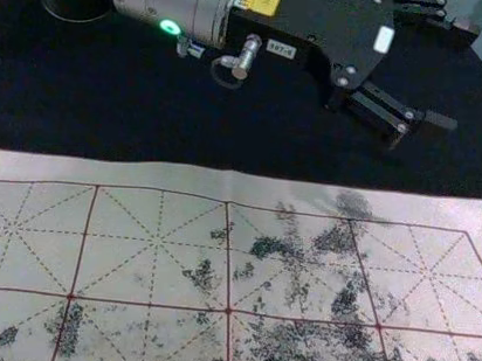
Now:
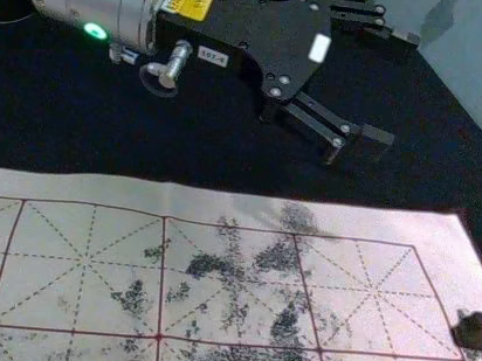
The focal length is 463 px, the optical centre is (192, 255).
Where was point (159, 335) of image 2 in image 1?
[229, 309]
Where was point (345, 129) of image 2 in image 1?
[409, 115]
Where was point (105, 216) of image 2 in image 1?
[173, 201]
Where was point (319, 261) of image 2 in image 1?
[375, 244]
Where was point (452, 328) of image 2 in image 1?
out of view
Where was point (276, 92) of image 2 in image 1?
[344, 82]
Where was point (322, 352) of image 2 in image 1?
[381, 328]
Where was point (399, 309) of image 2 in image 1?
[454, 290]
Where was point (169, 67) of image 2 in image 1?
[240, 59]
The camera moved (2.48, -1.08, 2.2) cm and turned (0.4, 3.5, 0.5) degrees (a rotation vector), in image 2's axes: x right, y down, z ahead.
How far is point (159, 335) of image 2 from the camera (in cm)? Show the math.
Same point in image 1: (229, 309)
Lens distortion: small
Without the rotation = (229, 309) rotated by (-0.4, -3.5, -0.5) degrees = (201, 312)
Disparity in x = 201 - 159 = 42 px
Pixels from centre = 201 - 192 = 9 px
Depth = (focal length × move right - pixels from centre × move ahead) / disparity = (463 × 2.48 - 9 × 2.2) / 42 = (1148.24 - 19.8) / 42 = 1128.44 / 42 = 26.9 cm
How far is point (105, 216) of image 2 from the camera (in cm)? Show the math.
Same point in image 1: (173, 201)
Lens distortion: small
Without the rotation = (173, 201) rotated by (-0.4, -3.5, -0.5) degrees = (144, 204)
Disparity in x = 144 - 105 = 39 px
Pixels from centre = 144 - 192 = -48 px
Depth = (focal length × move right - pixels from centre × move ahead) / disparity = (463 × 2.48 - (-48) × 2.2) / 39 = (1148.24 - (-105.6)) / 39 = 1253.84 / 39 = 32.1 cm
